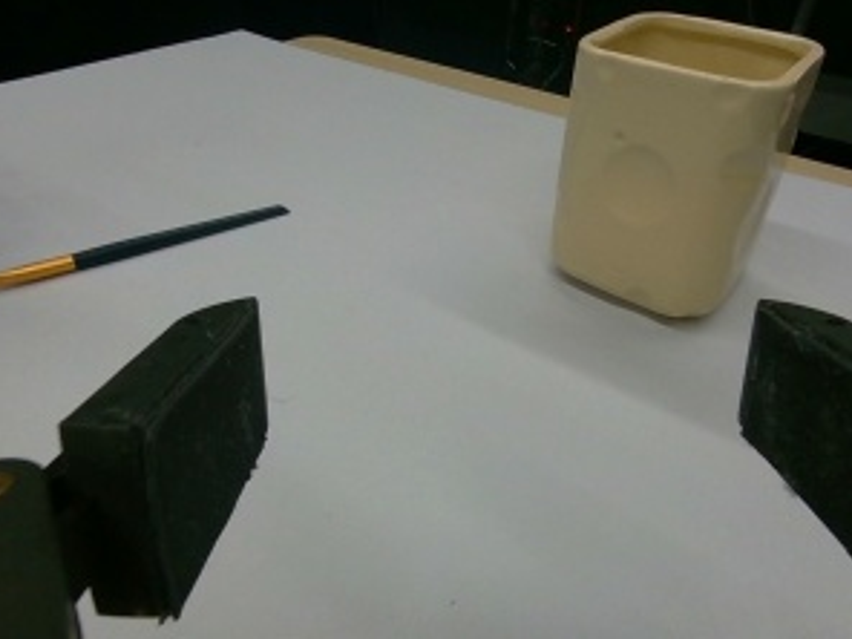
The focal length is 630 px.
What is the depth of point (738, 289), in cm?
30.4
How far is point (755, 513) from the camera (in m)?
0.203
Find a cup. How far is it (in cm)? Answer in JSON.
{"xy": [686, 159], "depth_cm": 23.2}
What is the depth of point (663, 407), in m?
0.240
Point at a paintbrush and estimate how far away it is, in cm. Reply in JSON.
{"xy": [130, 251], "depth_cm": 30.8}
